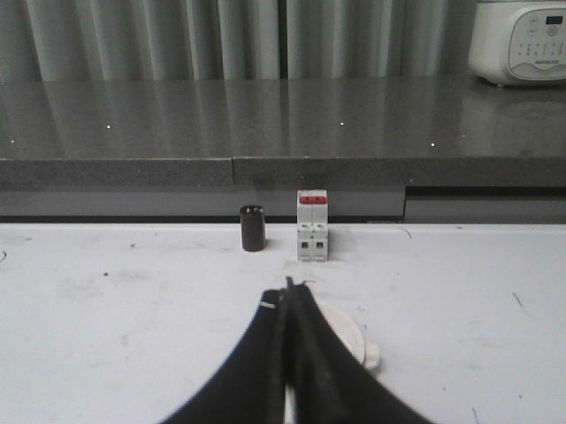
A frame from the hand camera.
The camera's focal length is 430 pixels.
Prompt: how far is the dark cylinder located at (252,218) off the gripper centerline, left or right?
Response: 0.039 meters to the left, approximately.

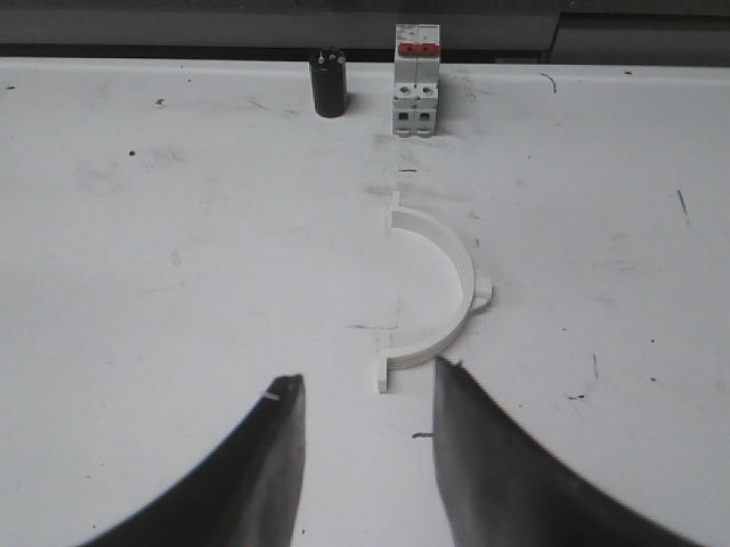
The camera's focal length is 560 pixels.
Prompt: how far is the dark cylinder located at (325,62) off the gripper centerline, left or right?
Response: 0.035 meters to the left, approximately.

